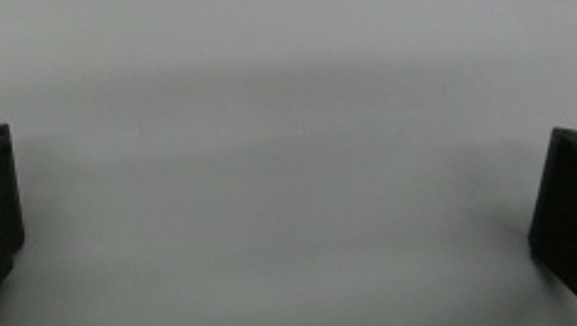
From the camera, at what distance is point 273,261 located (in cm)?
10.6

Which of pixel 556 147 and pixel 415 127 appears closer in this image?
pixel 556 147

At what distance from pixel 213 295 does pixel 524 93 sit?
0.268 feet

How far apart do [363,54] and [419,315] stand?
0.188ft

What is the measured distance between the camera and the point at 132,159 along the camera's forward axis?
0.111m

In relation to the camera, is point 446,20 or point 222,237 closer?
point 222,237

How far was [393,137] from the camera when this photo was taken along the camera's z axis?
11.8cm

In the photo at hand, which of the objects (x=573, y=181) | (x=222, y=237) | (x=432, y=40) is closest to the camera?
(x=573, y=181)

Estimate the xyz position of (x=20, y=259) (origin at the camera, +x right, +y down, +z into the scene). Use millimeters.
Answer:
(-52, 19, 99)

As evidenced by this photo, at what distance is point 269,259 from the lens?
0.350 ft

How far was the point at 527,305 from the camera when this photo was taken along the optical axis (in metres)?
0.096

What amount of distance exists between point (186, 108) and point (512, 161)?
71mm

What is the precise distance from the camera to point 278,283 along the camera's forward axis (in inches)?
4.13

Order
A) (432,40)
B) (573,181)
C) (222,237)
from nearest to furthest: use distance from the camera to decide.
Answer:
1. (573,181)
2. (222,237)
3. (432,40)

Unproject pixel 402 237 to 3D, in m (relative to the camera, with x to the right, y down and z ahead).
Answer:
(0.022, 0.015, 0.111)

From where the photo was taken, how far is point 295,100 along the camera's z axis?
0.119 m

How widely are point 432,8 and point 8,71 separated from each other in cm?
10.3

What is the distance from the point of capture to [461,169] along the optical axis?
0.384 feet

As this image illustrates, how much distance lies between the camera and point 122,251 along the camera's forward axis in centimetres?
10.4

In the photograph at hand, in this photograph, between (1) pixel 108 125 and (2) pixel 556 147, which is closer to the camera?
(2) pixel 556 147

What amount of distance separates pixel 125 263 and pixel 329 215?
4.2 cm

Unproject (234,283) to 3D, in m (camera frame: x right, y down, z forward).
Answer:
(-0.011, 0.023, 0.104)
